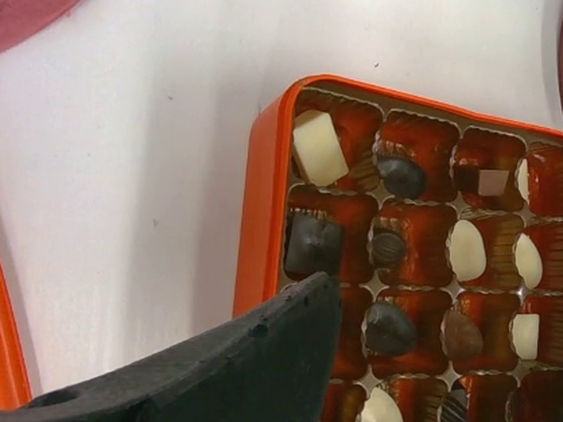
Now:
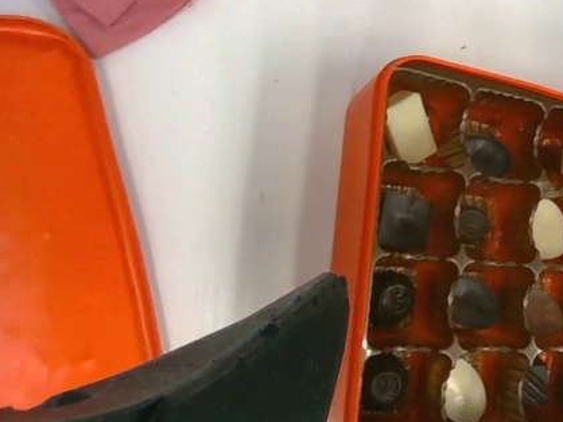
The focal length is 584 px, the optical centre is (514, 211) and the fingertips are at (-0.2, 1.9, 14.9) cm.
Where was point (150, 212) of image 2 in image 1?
[19, 243]
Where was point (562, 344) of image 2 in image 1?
[481, 367]
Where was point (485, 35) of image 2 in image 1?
[399, 53]
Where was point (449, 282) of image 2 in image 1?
[362, 309]
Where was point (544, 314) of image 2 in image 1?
[463, 337]
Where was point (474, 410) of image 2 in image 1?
out of view
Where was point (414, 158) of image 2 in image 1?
[323, 181]
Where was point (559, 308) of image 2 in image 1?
[478, 330]
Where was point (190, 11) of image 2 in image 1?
[69, 21]
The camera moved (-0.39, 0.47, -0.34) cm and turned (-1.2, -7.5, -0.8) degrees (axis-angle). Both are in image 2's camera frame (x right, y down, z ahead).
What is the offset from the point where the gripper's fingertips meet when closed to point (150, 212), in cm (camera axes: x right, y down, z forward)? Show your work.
In image 1: (19, 243)
Lens distortion: too large to triangulate
Depth by eye ≈ 25.7 cm
Right of the camera ≈ -16.2 cm
Down from the camera ≈ 0.0 cm
Offset = (right, down, depth) - fingertips = (-16.2, 0.0, 25.7) - (-0.2, 1.9, 14.9) = (-16.0, -1.9, 10.8) cm
Between the fingers? no
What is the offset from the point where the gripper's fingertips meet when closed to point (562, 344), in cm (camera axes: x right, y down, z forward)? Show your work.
In image 1: (481, 367)
Lens distortion: small
With the camera's turn undone = (481, 367) rotated by (1.2, 7.5, 0.8) degrees = (555, 354)
Shift in y = 354 - 344 = 10 px
Pixels from centre = 354 - 211 = 143 px
Depth = (focal length * move down - pixels from centre * move ahead) / shift = (584 * 0.47 - 143 * (-0.34)) / 10 = (274.48 - (-48.62)) / 10 = 323.1 / 10 = 32.3 cm
Right of the camera = (x - centre x) * depth / focal length = (562 - 514) * 32.3 / 584 = 2.7 cm
Down from the camera = (y - centre y) * depth / focal length = (344 - 211) * 32.3 / 584 = 7.4 cm
Offset = (right, down, depth) - fingertips = (2.7, 7.4, 32.3) - (-0.2, 1.9, 14.9) = (2.9, 5.5, 17.4) cm
Between the fingers? no
